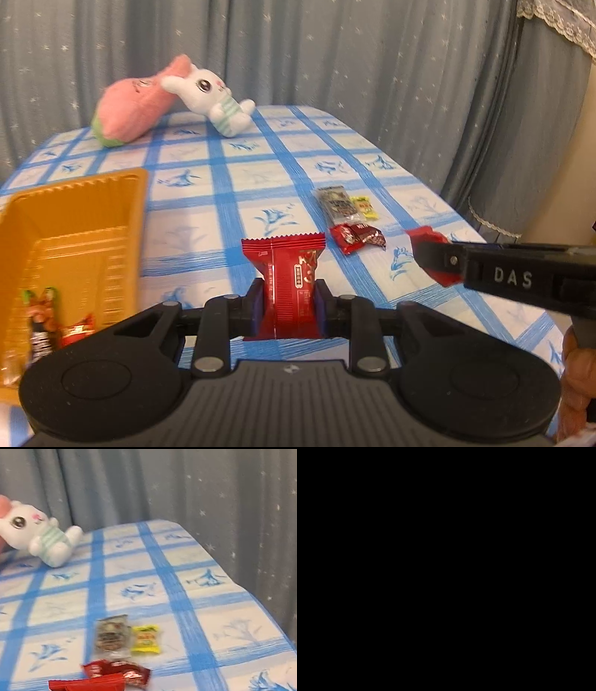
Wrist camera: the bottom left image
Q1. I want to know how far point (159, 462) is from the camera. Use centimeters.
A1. It's roughly 80.9 centimeters from the lens.

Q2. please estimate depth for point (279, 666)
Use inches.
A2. It's about 10.7 inches away.

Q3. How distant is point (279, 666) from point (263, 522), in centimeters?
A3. Straight line: 80.7 centimeters.

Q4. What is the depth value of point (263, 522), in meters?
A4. 0.979 meters.

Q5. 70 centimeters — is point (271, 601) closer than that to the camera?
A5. No.

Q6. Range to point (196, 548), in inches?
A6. That's 22.9 inches.

